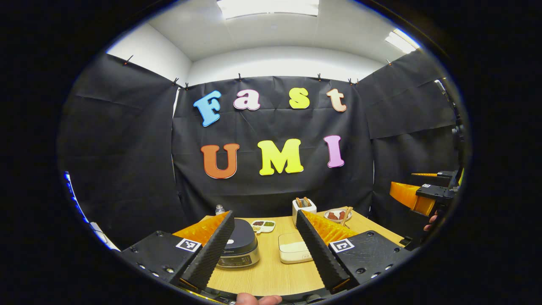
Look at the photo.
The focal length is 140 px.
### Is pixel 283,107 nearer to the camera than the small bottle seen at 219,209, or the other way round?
small bottle seen at 219,209

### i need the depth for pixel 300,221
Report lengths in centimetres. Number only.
12.9

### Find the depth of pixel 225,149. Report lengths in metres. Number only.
1.016

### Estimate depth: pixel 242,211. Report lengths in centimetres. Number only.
96.2

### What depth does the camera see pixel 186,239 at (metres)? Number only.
0.063

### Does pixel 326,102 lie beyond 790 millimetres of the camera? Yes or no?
yes

